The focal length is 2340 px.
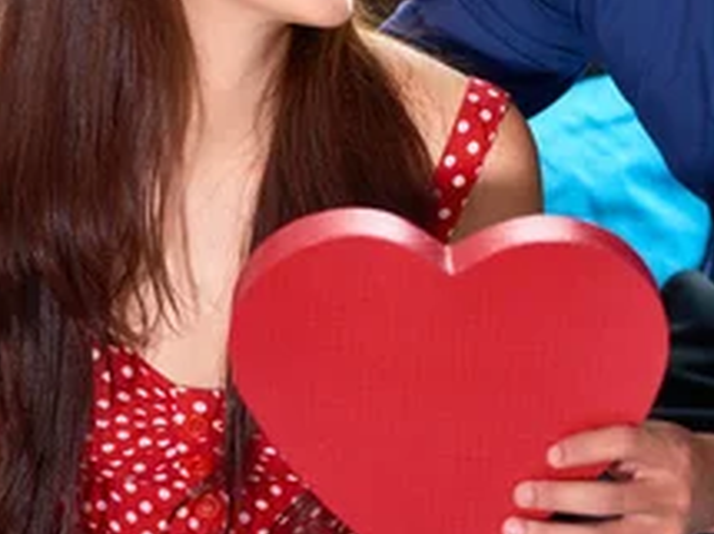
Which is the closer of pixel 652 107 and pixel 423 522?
pixel 423 522

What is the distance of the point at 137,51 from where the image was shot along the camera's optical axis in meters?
1.61

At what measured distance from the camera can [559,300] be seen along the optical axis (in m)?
1.35

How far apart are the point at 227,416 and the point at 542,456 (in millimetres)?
312

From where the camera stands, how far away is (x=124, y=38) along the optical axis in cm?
161

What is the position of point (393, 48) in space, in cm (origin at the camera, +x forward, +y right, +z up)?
(172, 3, 16)

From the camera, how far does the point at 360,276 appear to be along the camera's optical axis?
4.44 ft

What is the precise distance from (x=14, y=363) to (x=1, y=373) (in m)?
0.01

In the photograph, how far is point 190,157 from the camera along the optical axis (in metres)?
1.69

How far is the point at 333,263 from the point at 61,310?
0.35 metres

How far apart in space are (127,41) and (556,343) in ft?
1.37

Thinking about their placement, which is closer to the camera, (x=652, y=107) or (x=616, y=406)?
(x=616, y=406)

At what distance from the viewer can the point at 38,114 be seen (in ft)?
5.35

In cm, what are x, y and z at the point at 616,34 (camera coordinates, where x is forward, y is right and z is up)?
(176, 20, 17)

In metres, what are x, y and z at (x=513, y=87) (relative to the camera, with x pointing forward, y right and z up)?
(1.86, 0.12, 0.14)

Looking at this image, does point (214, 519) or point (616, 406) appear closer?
point (616, 406)

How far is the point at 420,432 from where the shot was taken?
1.42 m

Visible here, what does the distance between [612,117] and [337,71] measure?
1.91 ft

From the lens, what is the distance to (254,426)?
165 cm

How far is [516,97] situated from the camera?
1870 mm

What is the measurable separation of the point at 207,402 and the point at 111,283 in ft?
0.35
